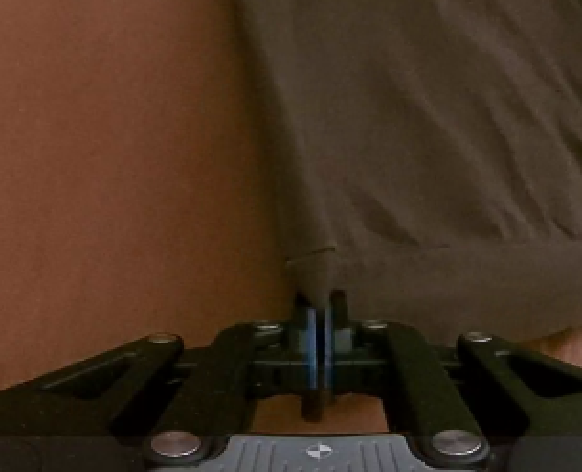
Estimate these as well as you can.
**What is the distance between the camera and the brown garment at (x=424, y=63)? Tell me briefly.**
25.2 cm from the camera.

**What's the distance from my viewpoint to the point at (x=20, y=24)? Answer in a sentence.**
I'd say 17.5 cm.

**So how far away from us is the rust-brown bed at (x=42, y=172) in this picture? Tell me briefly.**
Around 17.1 cm.

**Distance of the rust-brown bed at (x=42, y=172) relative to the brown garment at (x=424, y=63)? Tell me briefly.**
Close to 20.9 cm.

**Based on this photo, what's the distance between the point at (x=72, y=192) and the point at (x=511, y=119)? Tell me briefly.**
Best guess: 25.0 cm.

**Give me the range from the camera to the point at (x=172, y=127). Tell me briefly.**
Depth: 19.9 cm.

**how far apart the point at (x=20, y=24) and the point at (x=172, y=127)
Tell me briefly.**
9.0 cm

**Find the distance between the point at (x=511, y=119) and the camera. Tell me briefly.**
Close to 26.7 cm.

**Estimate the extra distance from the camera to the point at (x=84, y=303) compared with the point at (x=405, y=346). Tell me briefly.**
Just about 8.1 cm.

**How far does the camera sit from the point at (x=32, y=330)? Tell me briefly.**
Around 15.9 cm.

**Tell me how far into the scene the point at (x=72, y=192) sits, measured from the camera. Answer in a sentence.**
I'd say 17.5 cm.

